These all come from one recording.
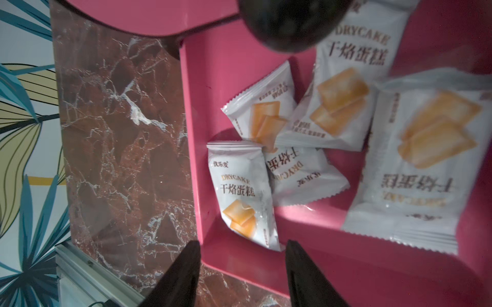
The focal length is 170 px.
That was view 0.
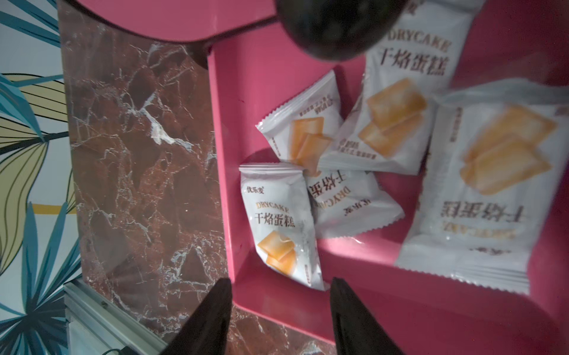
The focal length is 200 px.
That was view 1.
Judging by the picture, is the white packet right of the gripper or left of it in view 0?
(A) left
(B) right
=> B
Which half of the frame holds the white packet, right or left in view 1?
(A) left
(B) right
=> B
